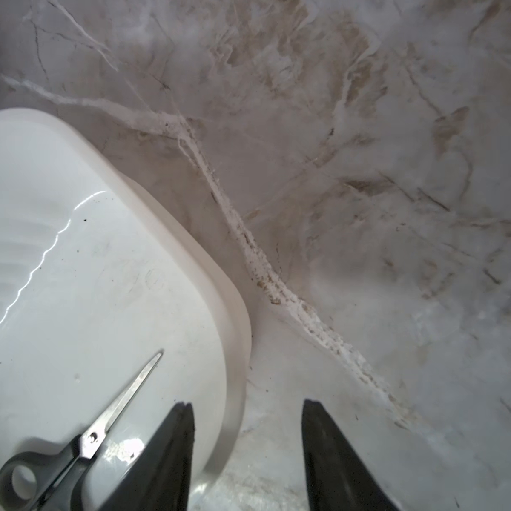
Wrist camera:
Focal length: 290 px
(1) If the hand keeps moving straight where it points, how far until the fingertips are level with the shallow white plastic tub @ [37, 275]? Reply in plain English.
Solution: Along where the gripper points, the separation between its tips and the shallow white plastic tub is 0.096 m.
(2) How far from the tips of my gripper is the scissors? Reply in plain English.
Solution: The separation between the fingertips and the scissors measures 0.158 m.
(3) how far left-right is the shallow white plastic tub relative to the hand
Reply in plain English.
Solution: To be in line with the shallow white plastic tub, the fingertips should slide 0.137 m left.
